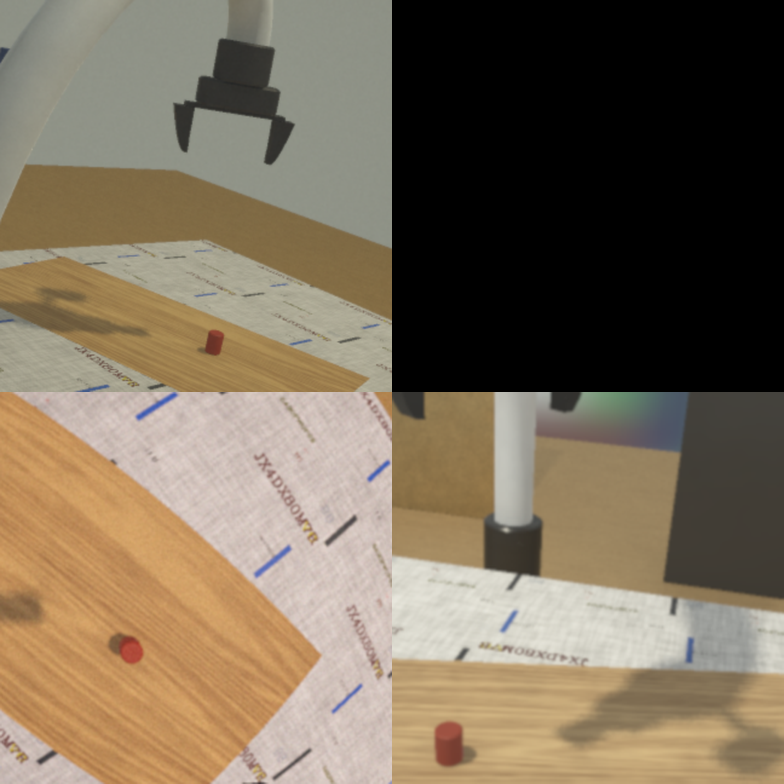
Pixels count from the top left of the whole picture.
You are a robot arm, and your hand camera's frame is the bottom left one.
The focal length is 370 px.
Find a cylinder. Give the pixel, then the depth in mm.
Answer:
(130,650), 341 mm

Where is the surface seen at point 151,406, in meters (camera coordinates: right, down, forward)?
(-0.038, -0.192, 0.362)

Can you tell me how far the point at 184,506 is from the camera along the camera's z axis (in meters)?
0.376

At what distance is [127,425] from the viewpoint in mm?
357

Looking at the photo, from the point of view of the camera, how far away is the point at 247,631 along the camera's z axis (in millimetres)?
402

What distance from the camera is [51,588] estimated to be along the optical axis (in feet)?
1.138

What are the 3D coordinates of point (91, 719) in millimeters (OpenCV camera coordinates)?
(-107, 138, 365)

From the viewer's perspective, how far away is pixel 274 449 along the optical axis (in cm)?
39.9

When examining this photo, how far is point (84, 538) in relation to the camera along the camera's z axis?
1.156ft

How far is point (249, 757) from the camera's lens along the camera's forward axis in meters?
0.416

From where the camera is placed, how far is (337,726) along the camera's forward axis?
1.463ft
